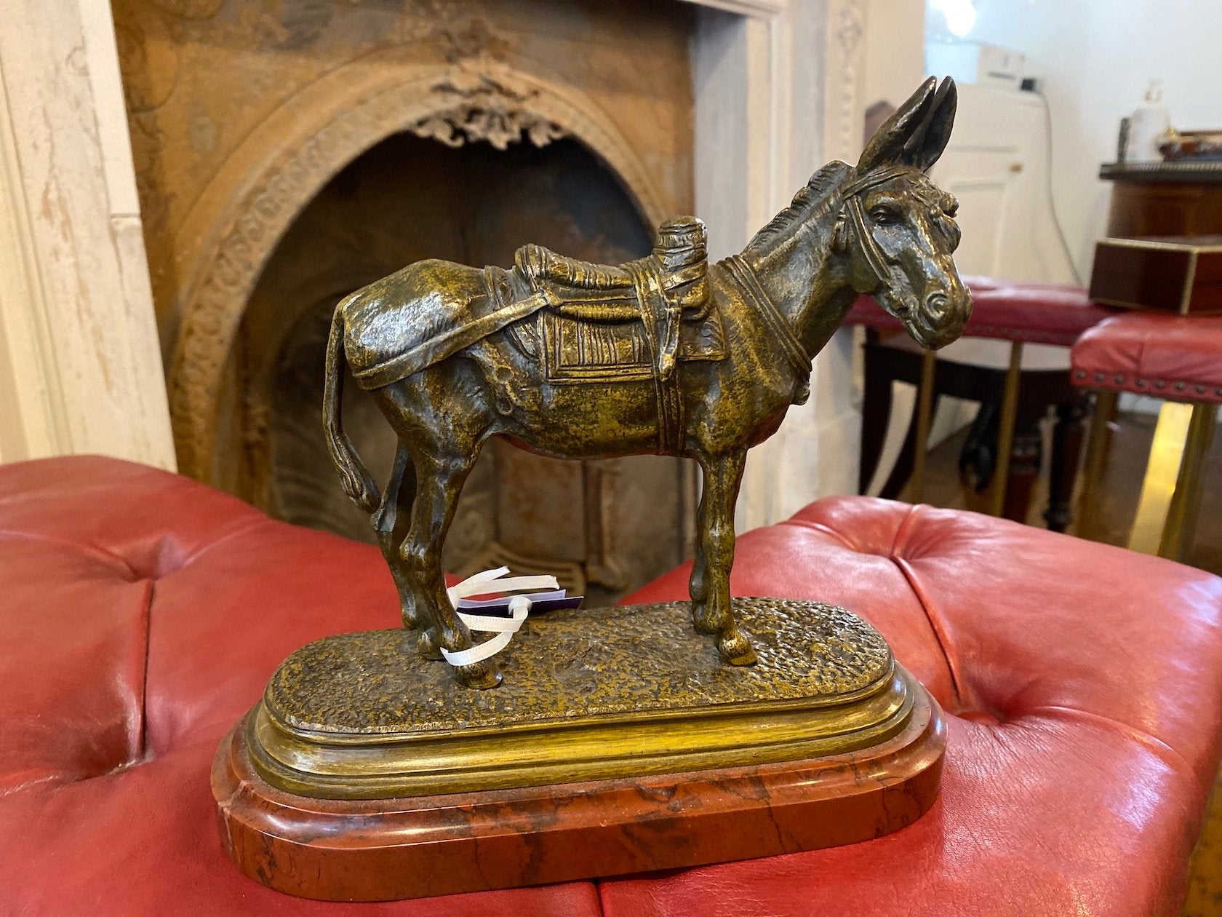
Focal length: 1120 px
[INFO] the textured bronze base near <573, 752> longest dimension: 21 centimeters.
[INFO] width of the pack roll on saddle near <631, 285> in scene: 6 centimeters.
